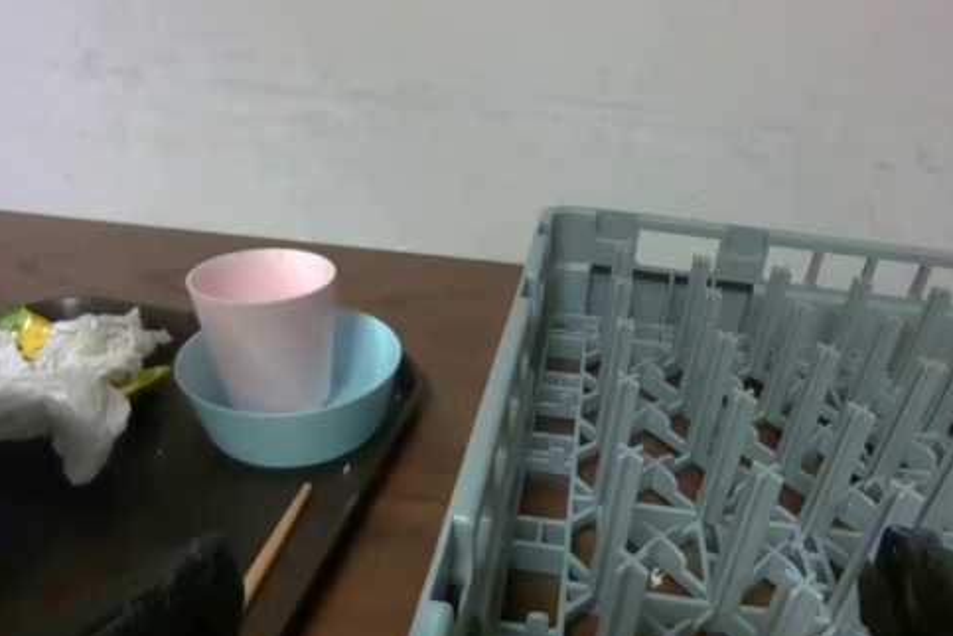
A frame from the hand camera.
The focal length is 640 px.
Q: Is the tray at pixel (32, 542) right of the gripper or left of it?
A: Left for the tray at pixel (32, 542).
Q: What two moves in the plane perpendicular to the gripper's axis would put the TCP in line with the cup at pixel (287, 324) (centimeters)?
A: The sideways and vertical offset from the gripper's axis to the cup at pixel (287, 324) is 13.0 centimeters to the left and 4.9 centimeters down.
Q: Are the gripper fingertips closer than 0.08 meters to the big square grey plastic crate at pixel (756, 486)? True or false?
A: false
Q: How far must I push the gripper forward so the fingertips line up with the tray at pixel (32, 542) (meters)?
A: 0.150 meters along the approach axis.
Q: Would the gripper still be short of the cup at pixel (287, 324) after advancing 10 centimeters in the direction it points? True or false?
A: true
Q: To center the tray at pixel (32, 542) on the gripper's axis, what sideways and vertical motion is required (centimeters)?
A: Aligning the claw with the tray at pixel (32, 542) in the tool frame takes 23.0 centimeters to the left and 12.4 centimeters down.
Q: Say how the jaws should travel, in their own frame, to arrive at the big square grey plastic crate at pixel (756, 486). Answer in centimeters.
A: Move 8.0 centimeters to the right, 7.5 centimeters down and 12.7 centimeters forward.
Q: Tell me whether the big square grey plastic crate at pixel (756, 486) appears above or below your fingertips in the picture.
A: In the picture, the big square grey plastic crate at pixel (756, 486) is above the fingertips.
